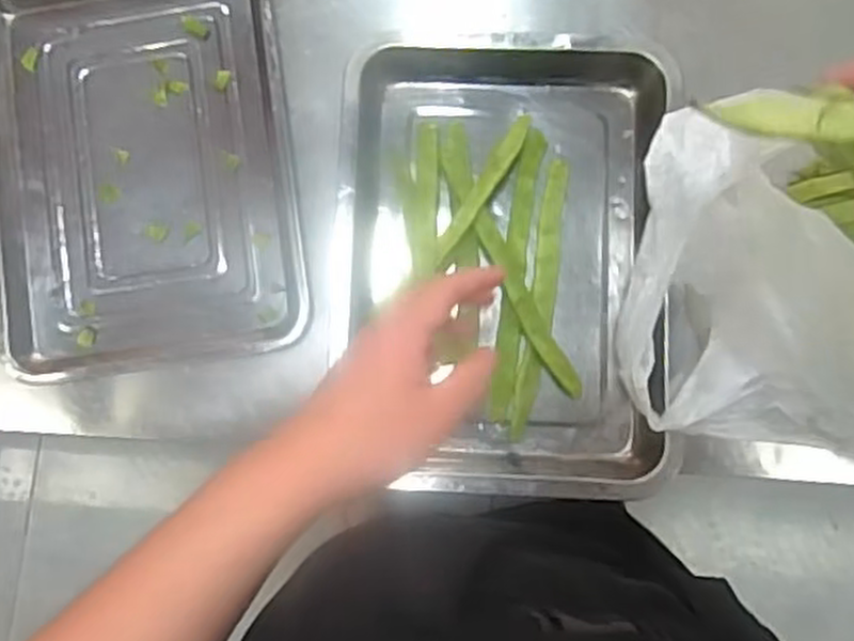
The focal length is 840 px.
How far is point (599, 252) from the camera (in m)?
0.64
